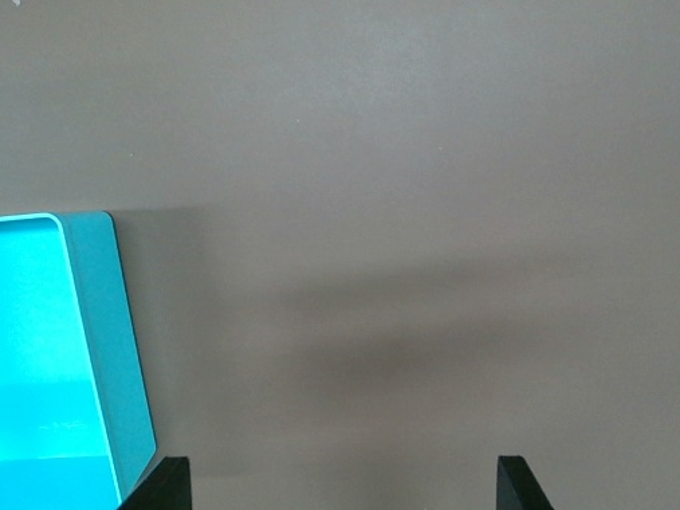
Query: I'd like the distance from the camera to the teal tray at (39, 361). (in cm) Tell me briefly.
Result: The depth is 63.4 cm.
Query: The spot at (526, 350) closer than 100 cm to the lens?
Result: yep
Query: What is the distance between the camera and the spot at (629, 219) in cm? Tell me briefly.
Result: The camera is 53.1 cm from the spot at (629, 219).
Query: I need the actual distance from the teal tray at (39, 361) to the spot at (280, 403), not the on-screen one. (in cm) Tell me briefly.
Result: I'd say 29.0 cm.
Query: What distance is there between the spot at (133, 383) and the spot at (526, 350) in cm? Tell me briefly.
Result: Approximately 44.8 cm.
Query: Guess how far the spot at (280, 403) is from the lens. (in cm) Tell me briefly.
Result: 61.9 cm or so.
